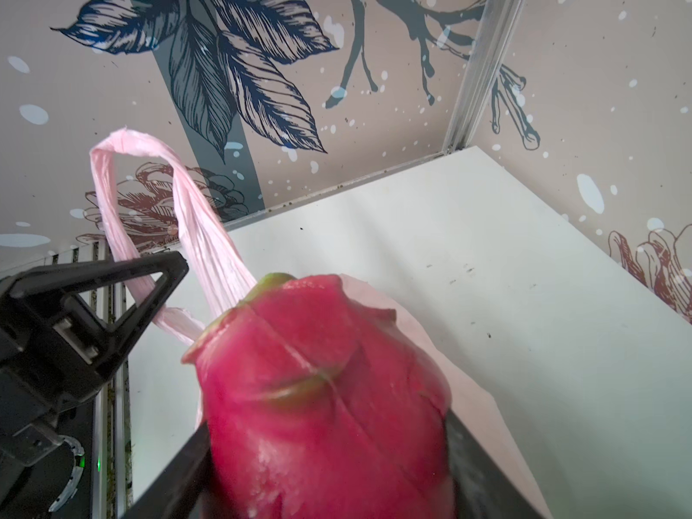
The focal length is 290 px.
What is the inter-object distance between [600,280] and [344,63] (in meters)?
0.501

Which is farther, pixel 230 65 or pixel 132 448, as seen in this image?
pixel 230 65

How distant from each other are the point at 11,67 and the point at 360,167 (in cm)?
51.5

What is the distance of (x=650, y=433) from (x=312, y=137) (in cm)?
58.7

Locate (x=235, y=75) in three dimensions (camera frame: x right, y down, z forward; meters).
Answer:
(-0.156, -0.241, 0.399)

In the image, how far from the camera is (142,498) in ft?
0.194

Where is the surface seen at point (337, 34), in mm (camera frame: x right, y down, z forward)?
(-13, -309, 424)

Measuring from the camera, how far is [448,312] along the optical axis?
16.54 inches

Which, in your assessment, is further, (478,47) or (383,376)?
(478,47)

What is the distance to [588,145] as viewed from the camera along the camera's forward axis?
477mm

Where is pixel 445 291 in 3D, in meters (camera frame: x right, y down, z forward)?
(0.146, 0.044, 0.439)

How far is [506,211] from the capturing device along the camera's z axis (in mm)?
533

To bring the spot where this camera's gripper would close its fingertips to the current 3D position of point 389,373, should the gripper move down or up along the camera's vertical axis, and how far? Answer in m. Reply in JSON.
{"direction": "up", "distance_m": 0.020}

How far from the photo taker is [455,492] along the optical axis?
80 millimetres

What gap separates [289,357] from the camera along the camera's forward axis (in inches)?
2.98

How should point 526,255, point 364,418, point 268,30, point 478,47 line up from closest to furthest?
1. point 364,418
2. point 268,30
3. point 526,255
4. point 478,47

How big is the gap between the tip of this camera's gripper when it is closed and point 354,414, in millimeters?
28

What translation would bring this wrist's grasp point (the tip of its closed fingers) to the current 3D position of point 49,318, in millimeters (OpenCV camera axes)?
(-147, -22, 45)

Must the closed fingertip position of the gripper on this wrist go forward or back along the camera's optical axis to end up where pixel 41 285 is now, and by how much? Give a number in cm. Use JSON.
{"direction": "forward", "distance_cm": 4.3}

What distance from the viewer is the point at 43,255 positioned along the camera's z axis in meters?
0.437

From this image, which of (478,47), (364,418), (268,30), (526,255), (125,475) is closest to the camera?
(364,418)

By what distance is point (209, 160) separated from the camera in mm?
464

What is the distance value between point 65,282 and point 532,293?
1.689 ft

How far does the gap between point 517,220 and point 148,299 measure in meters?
0.551

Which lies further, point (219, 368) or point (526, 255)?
point (526, 255)

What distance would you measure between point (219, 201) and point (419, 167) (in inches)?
15.65

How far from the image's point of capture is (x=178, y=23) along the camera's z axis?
0.333m
